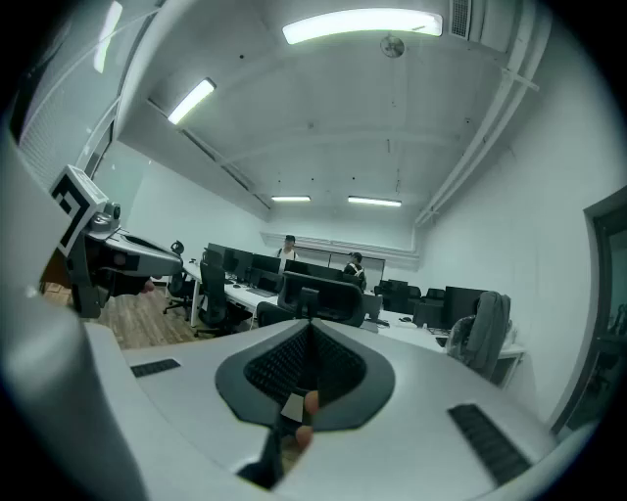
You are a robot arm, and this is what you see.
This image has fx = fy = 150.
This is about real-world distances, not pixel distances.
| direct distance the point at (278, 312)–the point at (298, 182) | 4.26 meters. |
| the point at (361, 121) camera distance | 1.92 meters. |
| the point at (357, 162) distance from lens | 2.92 meters. |
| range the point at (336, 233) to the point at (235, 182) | 3.72 meters. |
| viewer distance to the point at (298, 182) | 4.18 meters. |
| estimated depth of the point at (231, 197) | 4.21 meters. |
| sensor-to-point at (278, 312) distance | 0.56 meters. |
